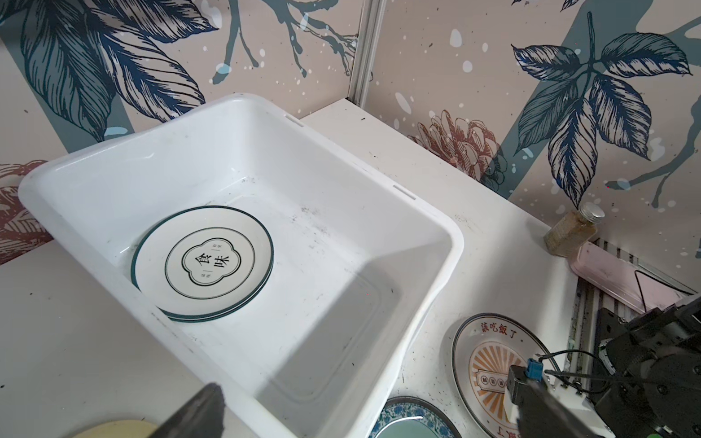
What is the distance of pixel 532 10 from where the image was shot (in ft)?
1.817

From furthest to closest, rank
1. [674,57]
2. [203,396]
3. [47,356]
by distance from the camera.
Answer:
[674,57] > [47,356] > [203,396]

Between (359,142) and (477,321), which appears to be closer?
(477,321)

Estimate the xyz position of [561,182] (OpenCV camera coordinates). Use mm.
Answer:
(495, -79, 677)

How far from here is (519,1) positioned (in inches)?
22.06

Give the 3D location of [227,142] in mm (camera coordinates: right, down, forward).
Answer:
(-203, -119, 522)

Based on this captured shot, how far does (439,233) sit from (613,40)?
46.7cm

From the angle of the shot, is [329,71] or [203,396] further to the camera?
[329,71]

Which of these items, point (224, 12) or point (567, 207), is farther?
point (567, 207)

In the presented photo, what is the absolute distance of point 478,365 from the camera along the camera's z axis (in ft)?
1.445

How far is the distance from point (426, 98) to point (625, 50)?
0.399 m

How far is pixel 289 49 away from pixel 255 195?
0.304 meters

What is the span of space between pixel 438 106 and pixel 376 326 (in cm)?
56.1

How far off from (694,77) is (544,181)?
290mm

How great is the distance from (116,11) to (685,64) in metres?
0.843

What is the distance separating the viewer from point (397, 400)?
37.7 cm

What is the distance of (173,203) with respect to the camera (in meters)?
0.493

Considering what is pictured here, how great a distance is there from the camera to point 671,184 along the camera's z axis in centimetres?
55.0

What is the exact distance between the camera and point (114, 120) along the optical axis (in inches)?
18.18

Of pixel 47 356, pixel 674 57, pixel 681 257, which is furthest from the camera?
pixel 681 257

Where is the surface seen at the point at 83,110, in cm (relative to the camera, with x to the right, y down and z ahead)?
(-35.2, -13.4, 42.7)

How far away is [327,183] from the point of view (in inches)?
19.55

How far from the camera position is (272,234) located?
1.714 ft
